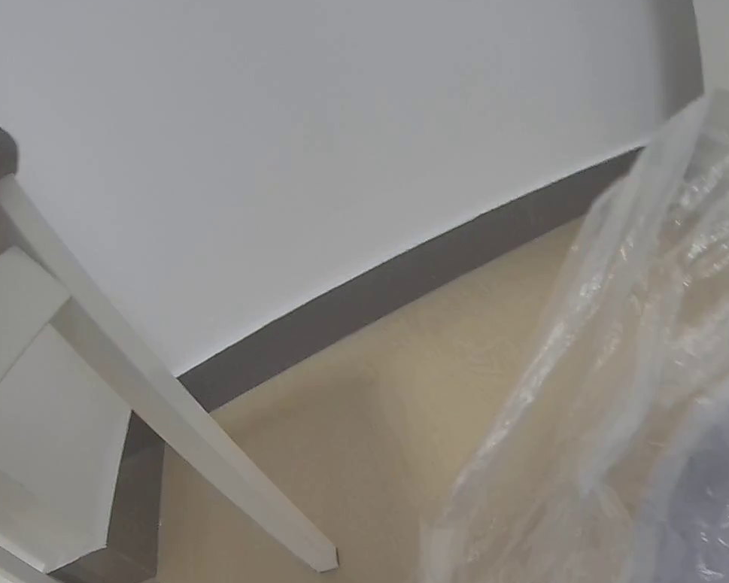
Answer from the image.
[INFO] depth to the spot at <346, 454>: 18.1 in
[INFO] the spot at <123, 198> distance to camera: 19.2 in
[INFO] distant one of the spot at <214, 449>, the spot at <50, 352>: the spot at <50, 352>
